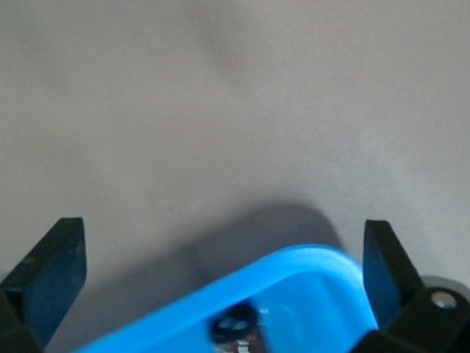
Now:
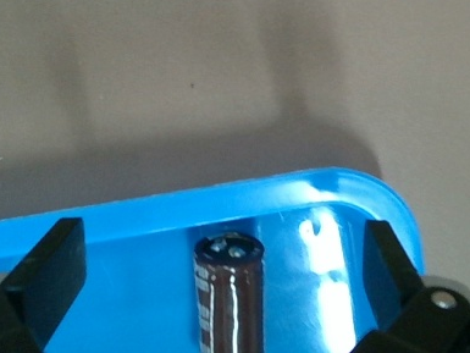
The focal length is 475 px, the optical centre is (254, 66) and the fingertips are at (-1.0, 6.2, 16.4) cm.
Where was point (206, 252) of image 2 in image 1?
[217, 331]
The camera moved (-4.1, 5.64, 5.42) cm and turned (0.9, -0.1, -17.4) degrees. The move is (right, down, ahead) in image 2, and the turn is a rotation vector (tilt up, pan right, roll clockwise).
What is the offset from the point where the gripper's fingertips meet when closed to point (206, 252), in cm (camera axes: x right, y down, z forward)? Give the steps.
Match in image 1: (217, 331)
Lens distortion: small
Corrected for the turn = (217, 331) rotated by (-0.9, 0.1, 17.4) degrees = (138, 317)
Parallax in x = 138 − 206 = -68 px
Pixels from centre = 138 − 254 = -116 px
Depth = (focal length × move right − pixels from centre × move ahead) / parallax = (475 × (-4.1) − (-116) × 5.42) / (-68) = (-1947.5 − (-628.72)) / (-68) = -1318.78 / (-68) = 19.4 cm
Right of the camera = (x − centre x) × depth / focal length = (206 − 254) × 19.4 / 475 = -2.0 cm
Down from the camera = (y − centre y) × depth / focal length = (252 − 66) × 19.4 / 475 = 7.6 cm
From the fingertips = (right, down, depth) − fingertips = (-2.0, 7.6, 19.4) − (-1.0, 6.2, 16.4) = (-1.0, 1.4, 3.0) cm
Would the fingertips close on that exact spot? no
